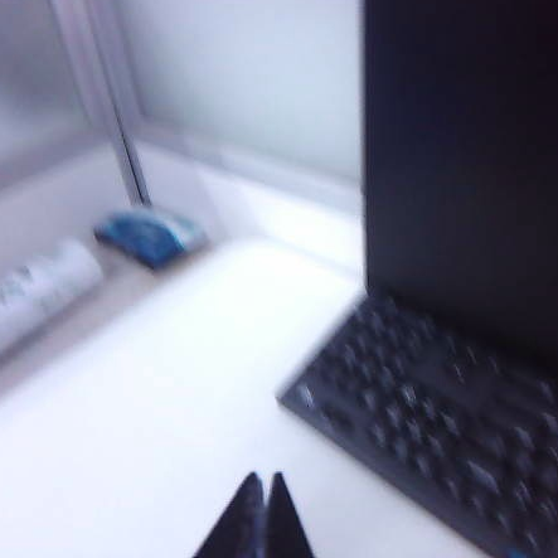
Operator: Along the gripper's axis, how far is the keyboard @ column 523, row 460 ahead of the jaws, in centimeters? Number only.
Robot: 20.4
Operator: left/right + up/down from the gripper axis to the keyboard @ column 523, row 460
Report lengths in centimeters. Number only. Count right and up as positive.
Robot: [14.3, -24.6]
